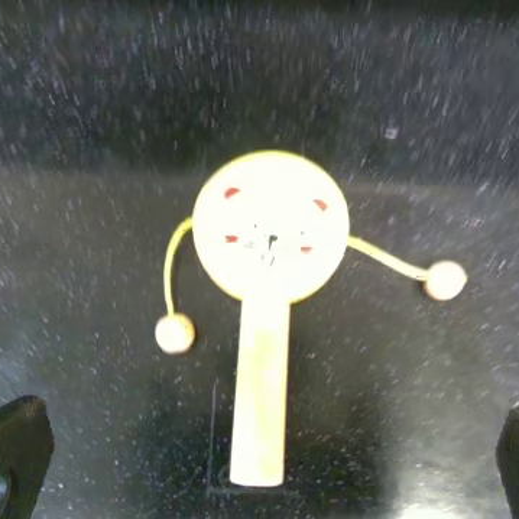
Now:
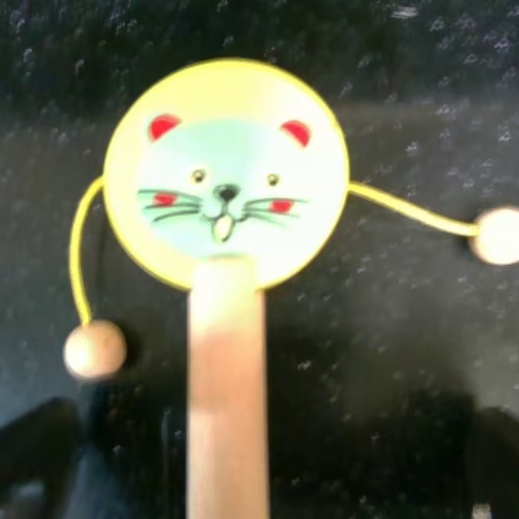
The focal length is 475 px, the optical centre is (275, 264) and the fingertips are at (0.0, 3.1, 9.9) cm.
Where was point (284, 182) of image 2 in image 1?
[307, 235]
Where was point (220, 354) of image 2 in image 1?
[262, 340]
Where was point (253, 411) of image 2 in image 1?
[280, 379]
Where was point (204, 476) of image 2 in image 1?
[247, 412]
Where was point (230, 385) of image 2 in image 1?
[267, 360]
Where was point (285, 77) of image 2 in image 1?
[313, 167]
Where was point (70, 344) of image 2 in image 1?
[159, 326]
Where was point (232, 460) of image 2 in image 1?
[265, 403]
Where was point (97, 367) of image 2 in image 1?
[175, 345]
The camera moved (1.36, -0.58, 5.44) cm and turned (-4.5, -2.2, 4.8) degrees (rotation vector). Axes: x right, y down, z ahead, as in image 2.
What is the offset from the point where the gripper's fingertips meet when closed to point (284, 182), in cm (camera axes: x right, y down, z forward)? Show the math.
In image 1: (307, 235)
Lens distortion: small
With the camera's turn undone = (307, 235) rotated by (4.5, 2.2, -4.8) degrees = (322, 194)
Parallax in x = 322 - 284 = 38 px
Pixels from centre = 322 - 275 = 47 px
Depth = (focal length * move right - pixels from centre * move ahead) / parallax = (475 * 1.36 - 47 * 5.44) / 38 = (646 - 255.68) / 38 = 390.32 / 38 = 10.3 cm
Right of the camera = (x - centre x) * depth / focal length = (284 - 275) * 10.3 / 475 = 0.2 cm
Down from the camera = (y - centre y) * depth / focal length = (182 - 264) * 10.3 / 475 = -1.8 cm
Offset = (right, down, depth) - fingertips = (0.2, -1.8, 10.3) - (0.0, 3.1, 9.9) = (0.2, -4.9, 0.4) cm
Between the fingers? no
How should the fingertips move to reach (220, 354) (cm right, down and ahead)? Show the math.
In image 1: (262, 340)
Lens distortion: small
With the camera's turn undone = (262, 340) rotated by (4.5, 2.2, -4.8) degrees = (285, 302)
Parallax in x = 285 - 220 = 65 px
Pixels from centre = 285 - 275 = 10 px
Depth = (focal length * move right - pixels from centre * move ahead) / parallax = (475 * 1.36 - 10 * 5.44) / 65 = (646 - 54.4) / 65 = 591.6 / 65 = 9.1 cm
Right of the camera = (x - centre x) * depth / focal length = (220 - 275) * 9.1 / 475 = -1.1 cm
Down from the camera = (y - centre y) * depth / focal length = (354 - 264) * 9.1 / 475 = 1.7 cm
Offset = (right, down, depth) - fingertips = (-1.1, 1.7, 9.1) - (0.0, 3.1, 9.9) = (-1.1, -1.4, -0.8) cm
Between the fingers? maybe
